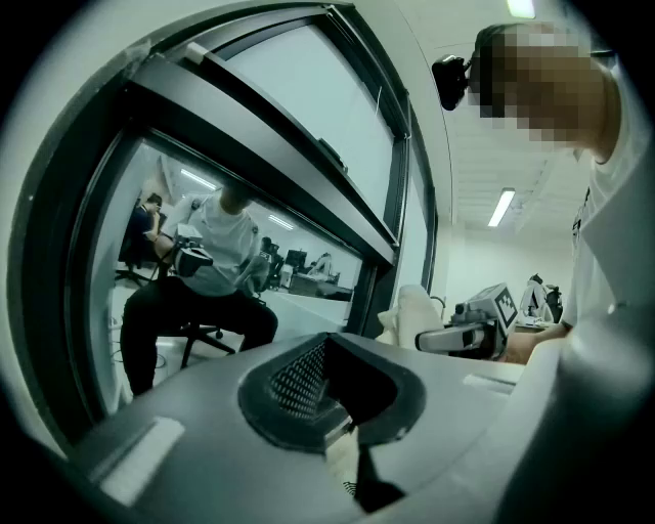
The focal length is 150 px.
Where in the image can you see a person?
(211, 270)

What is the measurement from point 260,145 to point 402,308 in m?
0.32

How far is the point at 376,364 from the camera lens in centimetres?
6.4

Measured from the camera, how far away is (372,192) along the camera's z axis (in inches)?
25.10

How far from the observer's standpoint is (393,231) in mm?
688

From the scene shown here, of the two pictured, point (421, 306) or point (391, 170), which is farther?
point (391, 170)

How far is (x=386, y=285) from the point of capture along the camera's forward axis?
69.1 centimetres

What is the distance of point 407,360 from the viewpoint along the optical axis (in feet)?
0.21

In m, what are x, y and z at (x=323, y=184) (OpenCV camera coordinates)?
(-0.008, -0.153, 0.300)

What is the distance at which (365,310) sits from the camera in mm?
719

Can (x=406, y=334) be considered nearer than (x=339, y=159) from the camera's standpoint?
Yes

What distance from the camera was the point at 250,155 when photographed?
0.19 meters

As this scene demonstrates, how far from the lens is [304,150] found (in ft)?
0.84

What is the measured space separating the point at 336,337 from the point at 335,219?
298mm

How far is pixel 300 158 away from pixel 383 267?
2.012ft

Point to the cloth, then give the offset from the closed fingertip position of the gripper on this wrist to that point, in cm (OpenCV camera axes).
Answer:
[409, 311], offset (11.2, 2.4, 9.5)

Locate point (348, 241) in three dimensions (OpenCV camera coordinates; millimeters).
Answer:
(67, -59, 499)

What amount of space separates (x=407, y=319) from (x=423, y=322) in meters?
0.03

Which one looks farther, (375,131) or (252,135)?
(375,131)
